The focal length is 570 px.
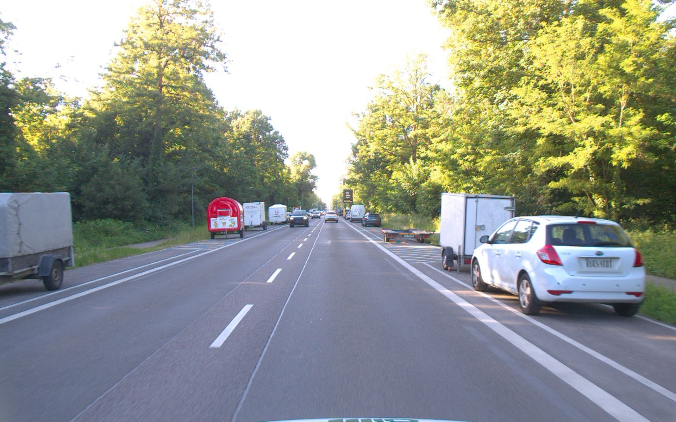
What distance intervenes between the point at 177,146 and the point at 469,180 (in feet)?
91.0

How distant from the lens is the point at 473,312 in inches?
350

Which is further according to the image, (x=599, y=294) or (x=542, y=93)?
(x=542, y=93)

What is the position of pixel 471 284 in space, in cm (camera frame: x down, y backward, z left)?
(161, -1242, -281)

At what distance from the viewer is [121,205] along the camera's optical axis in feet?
116

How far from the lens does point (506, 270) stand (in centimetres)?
987

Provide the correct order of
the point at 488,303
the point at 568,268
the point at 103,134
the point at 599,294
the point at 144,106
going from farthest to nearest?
the point at 103,134
the point at 144,106
the point at 488,303
the point at 568,268
the point at 599,294

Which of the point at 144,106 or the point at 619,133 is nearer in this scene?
the point at 619,133

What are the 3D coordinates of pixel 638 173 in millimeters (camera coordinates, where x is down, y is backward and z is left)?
(-1719, -29664, -15396)

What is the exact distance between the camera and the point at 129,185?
1440 inches

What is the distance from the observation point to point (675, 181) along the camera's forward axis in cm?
2952

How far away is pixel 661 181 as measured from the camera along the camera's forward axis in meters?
30.1

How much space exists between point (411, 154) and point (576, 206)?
52.5 m

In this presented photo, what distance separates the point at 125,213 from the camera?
119ft

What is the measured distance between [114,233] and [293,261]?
1901 centimetres

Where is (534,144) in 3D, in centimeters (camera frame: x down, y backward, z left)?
(-296, -2770, -932)

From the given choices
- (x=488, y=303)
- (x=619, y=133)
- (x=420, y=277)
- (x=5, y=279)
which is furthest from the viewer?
(x=619, y=133)

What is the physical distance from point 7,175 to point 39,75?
210 inches

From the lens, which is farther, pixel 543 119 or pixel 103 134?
pixel 103 134

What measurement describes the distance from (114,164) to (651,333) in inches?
1462

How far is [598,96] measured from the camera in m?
26.6

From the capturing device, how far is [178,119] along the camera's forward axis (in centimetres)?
4712

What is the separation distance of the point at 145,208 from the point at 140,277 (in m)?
23.8
